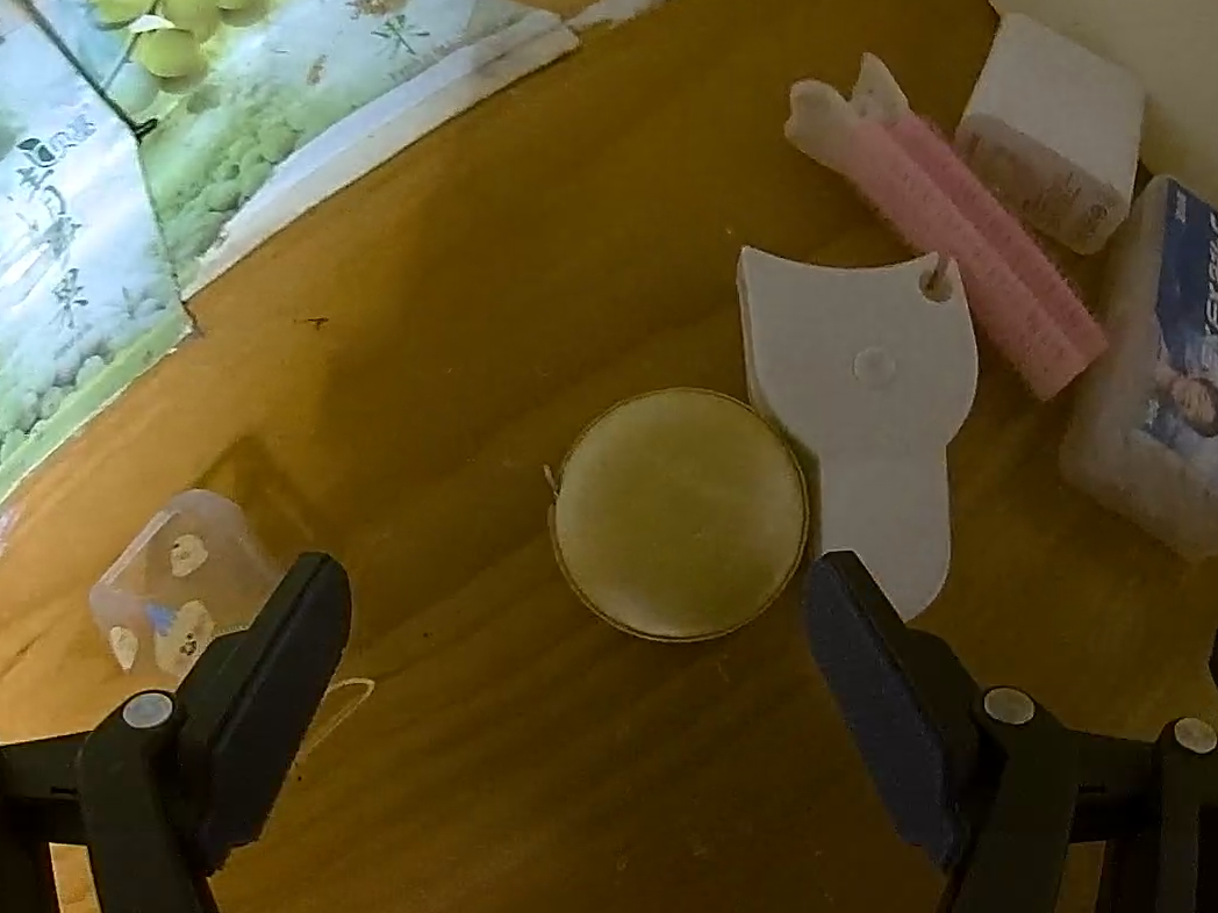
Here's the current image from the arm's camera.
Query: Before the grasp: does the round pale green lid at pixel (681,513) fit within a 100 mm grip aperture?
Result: yes
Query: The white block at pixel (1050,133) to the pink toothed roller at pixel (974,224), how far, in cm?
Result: They're about 3.9 cm apart.
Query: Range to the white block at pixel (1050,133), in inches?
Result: 5.9 in from the camera.
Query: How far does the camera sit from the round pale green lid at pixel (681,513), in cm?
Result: Depth: 14.1 cm.
